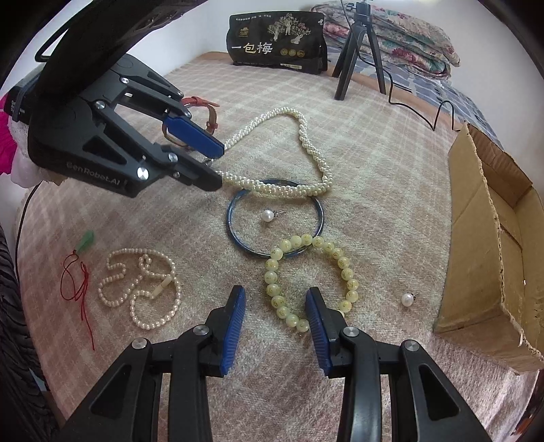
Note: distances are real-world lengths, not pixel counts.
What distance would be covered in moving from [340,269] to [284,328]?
53mm

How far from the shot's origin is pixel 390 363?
6.1 centimetres

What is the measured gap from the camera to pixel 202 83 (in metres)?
0.314

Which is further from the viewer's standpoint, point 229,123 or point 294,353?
point 229,123

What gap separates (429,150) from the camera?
0.205 m

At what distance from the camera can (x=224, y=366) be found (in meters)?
0.068

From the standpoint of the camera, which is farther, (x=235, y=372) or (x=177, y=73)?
(x=177, y=73)

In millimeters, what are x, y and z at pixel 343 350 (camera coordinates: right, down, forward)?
(28, 45, 71)

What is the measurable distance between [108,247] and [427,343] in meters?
0.264

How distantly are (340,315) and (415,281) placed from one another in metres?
0.076

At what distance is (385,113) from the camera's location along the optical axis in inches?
9.75

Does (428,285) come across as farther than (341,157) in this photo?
No

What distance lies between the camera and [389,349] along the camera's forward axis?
0.223 feet

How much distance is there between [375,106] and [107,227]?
38.9 cm

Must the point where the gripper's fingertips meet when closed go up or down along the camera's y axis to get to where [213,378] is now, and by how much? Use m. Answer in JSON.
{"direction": "down", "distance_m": 0.047}

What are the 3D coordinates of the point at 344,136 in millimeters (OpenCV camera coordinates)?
(79, -112, 206)

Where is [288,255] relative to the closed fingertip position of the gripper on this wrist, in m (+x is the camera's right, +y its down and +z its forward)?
(0.008, -0.024, 0.007)

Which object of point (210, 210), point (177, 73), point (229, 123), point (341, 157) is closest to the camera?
point (210, 210)

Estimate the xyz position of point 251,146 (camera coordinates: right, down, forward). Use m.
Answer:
(-0.022, -0.090, 0.195)

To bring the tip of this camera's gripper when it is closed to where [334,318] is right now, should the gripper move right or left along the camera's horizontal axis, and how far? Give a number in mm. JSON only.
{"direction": "right", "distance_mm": 28}

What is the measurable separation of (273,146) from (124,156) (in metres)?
0.144

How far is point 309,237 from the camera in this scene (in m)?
0.139

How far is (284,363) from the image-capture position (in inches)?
4.08

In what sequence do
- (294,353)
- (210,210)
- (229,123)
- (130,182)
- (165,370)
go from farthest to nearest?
(229,123) > (210,210) > (294,353) > (130,182) > (165,370)

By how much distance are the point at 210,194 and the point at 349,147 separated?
14.7cm

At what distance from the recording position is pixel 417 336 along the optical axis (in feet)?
0.343

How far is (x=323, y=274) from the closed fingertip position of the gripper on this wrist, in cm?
3.3
